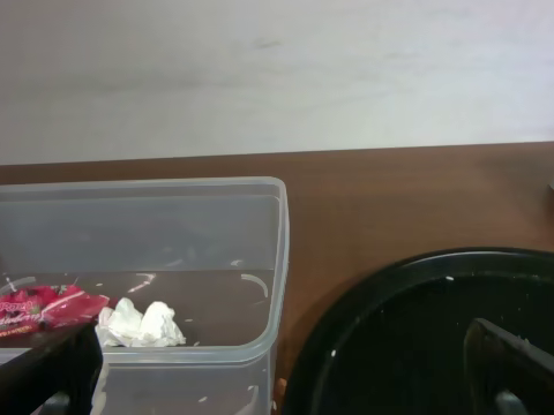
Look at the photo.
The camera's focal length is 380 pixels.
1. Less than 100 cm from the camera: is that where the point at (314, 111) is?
yes
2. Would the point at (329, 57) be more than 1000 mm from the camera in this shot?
no
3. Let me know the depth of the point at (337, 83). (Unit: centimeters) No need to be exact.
It's 56 cm away.
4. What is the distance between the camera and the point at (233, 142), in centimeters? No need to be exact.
About 62 cm from the camera.
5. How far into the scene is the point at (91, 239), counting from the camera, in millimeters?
About 370 mm from the camera.
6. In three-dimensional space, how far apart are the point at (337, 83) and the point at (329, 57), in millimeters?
Just about 40 mm.
